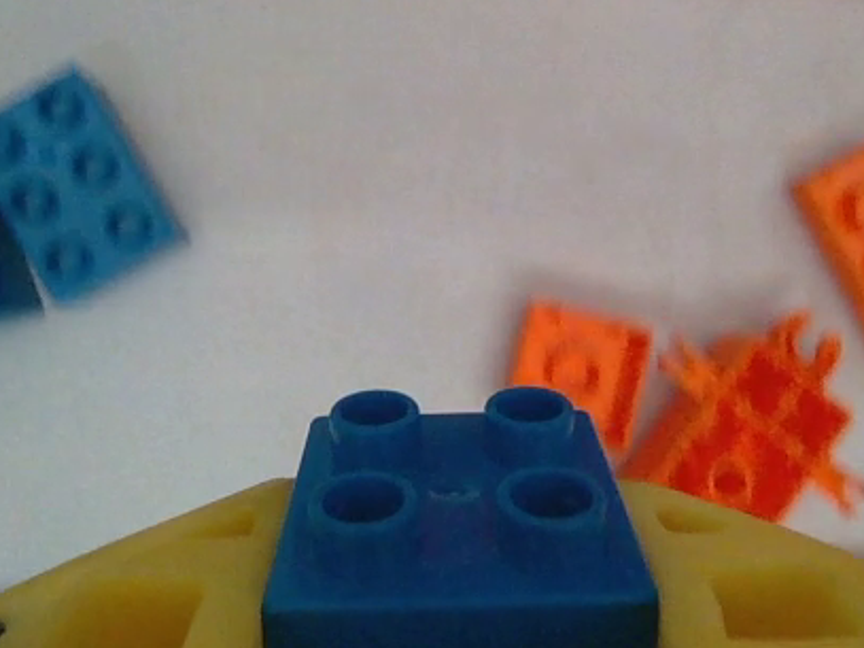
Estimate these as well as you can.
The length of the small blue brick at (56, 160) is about 47 millimeters.
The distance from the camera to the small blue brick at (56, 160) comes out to 193 millimeters.
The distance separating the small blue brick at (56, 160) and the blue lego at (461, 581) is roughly 164 millimeters.
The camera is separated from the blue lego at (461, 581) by 64 millimeters.
